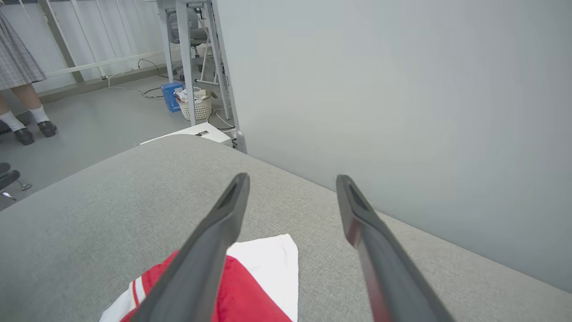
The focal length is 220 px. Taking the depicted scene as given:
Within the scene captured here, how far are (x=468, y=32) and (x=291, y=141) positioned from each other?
1.580 feet

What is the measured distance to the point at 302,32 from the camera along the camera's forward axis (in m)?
0.495

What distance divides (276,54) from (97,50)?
9.435ft

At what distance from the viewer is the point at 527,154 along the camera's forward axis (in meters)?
0.331

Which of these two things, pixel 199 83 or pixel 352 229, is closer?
pixel 352 229

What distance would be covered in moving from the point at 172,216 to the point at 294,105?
1.362 feet

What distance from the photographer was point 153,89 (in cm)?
231.0

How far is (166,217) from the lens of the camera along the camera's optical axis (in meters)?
0.356

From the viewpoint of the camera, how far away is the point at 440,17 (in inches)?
12.88

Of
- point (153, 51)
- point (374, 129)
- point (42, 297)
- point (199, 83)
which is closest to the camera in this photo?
point (42, 297)

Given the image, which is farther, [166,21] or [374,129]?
[166,21]

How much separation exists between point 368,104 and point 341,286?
1.189 feet

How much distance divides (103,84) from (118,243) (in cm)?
299.7

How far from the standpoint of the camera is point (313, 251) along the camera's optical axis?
298mm

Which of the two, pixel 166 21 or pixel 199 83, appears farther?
pixel 199 83

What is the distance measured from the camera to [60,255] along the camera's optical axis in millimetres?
311

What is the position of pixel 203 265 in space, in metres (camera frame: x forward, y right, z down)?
(0.063, -0.023, 0.030)

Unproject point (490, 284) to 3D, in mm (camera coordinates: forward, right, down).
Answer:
(262, 260, 156)

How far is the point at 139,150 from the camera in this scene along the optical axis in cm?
57.2

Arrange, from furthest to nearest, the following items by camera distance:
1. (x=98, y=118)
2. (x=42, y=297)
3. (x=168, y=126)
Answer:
1. (x=98, y=118)
2. (x=168, y=126)
3. (x=42, y=297)

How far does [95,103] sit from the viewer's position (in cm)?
206.4

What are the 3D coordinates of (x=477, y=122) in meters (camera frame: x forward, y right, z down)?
(0.358, 0.325, -0.064)

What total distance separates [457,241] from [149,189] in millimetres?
658
